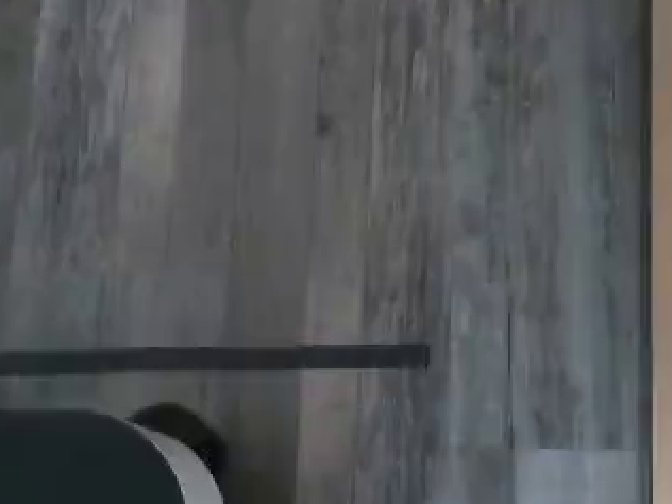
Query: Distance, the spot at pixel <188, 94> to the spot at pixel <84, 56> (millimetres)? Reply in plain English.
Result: Straight-line distance, the spot at pixel <188, 94> to the spot at pixel <84, 56>: 98 millimeters.
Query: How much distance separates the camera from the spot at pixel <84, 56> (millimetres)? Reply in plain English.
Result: The distance from the camera to the spot at pixel <84, 56> is 1119 millimeters.
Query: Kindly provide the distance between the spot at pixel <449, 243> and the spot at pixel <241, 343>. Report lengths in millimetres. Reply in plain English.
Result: The vector from the spot at pixel <449, 243> to the spot at pixel <241, 343> has a length of 187 millimeters.
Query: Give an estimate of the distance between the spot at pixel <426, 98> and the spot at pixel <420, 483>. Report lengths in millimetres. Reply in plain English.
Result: The 3D distance between the spot at pixel <426, 98> and the spot at pixel <420, 483> comes to 315 millimeters.
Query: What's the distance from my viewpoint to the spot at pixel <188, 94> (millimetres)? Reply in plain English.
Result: The spot at pixel <188, 94> has a depth from the camera of 1099 millimeters.
